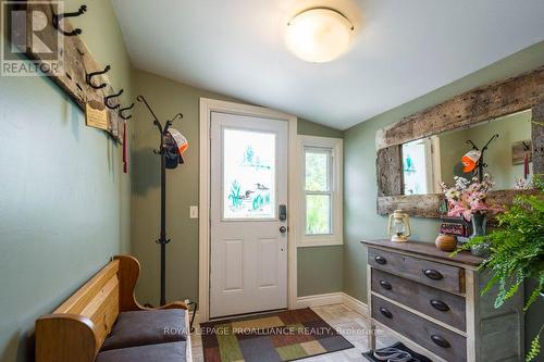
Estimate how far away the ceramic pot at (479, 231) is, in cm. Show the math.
Edge pixels: (479, 212), (479, 256)
True span ≈ 27.0 cm
Span in the image = 256 - 212 = 44 px
Focal length ≈ 270 px
Depth = focal length × true span / span in the image = 270 × 27.0 / 44 = 165.7 cm
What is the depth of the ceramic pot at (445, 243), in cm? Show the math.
Edge pixels: (434, 242), (457, 242)
True span ≈ 14.4 cm
Span in the image = 457 - 434 = 23 px
Depth = focal length × true span / span in the image = 270 × 14.4 / 23 = 169.0 cm
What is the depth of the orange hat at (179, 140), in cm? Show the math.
Edge pixels: (170, 127), (184, 153)
True span ≈ 25.5 cm
Span in the image = √((184 - 170)² + (153 - 127)²) = 30 px
Depth = focal length × true span / span in the image = 270 × 25.5 / 30 = 229.5 cm
